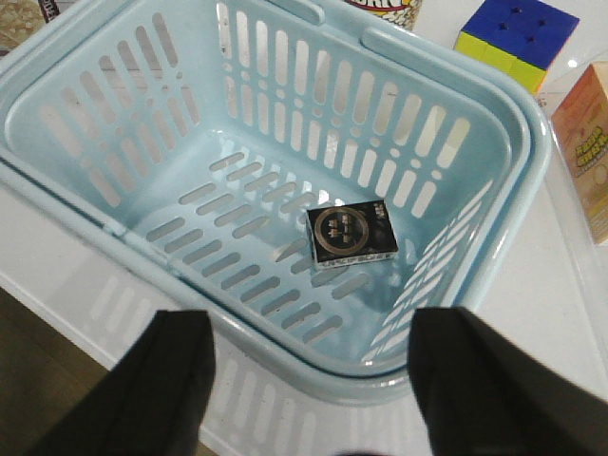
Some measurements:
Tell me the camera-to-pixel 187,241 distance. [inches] 17.1 inches.
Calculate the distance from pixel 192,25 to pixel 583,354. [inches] 16.9 inches.
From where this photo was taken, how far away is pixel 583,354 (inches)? 15.8 inches.
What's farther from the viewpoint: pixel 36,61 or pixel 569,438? Pixel 36,61.
